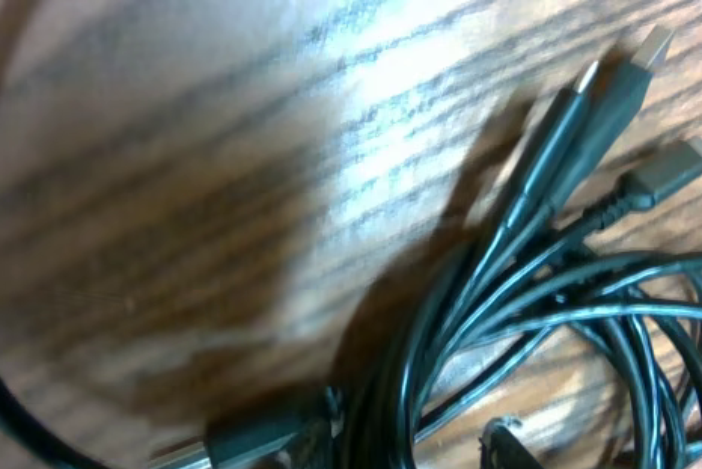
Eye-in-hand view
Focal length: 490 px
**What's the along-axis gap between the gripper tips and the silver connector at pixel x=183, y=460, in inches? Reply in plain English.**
Along where the gripper points, the separation between its tips and the silver connector at pixel x=183, y=460 is 0.5 inches.

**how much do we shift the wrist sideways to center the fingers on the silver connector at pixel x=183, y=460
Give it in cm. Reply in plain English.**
The side offset from the fingertips to the silver connector at pixel x=183, y=460 works out to 5.4 centimeters to the left.

